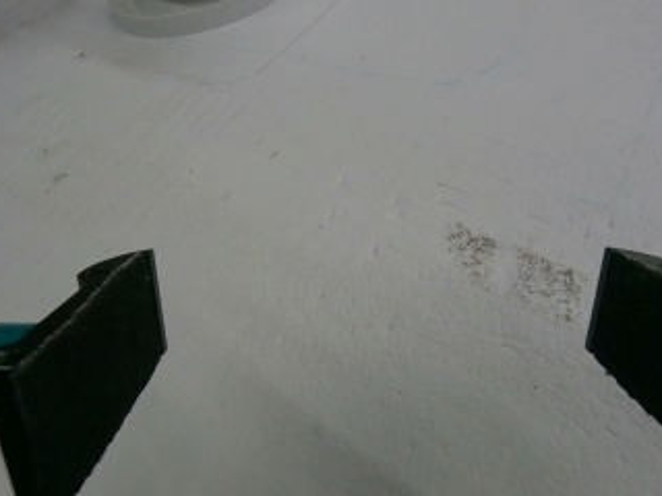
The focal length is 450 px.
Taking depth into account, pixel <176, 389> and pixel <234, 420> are 3cm apart.
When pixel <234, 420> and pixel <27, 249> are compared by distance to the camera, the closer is pixel <234, 420>.
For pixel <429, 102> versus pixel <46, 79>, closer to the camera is pixel <429, 102>.
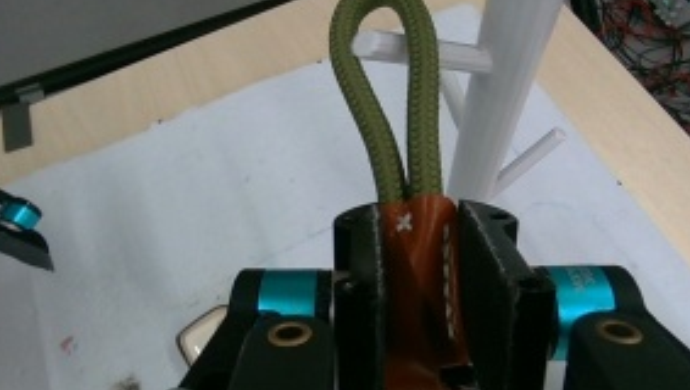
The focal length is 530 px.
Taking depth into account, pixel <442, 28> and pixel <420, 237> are 36cm apart.
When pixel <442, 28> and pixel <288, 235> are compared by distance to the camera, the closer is pixel <288, 235>.
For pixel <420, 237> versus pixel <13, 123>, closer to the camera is pixel <420, 237>.
